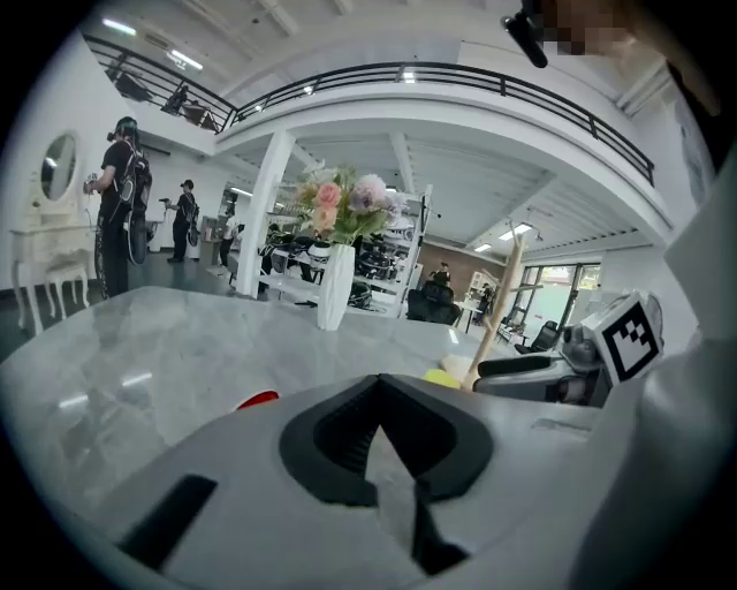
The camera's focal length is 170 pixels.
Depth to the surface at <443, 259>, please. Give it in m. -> ~4.951 m
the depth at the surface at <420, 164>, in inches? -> ~92.2 in
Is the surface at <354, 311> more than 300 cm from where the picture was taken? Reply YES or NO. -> NO
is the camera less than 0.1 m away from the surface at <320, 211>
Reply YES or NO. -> NO
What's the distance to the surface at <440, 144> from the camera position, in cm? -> ~174.3 cm
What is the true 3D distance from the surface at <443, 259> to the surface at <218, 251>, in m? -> ~6.344 m
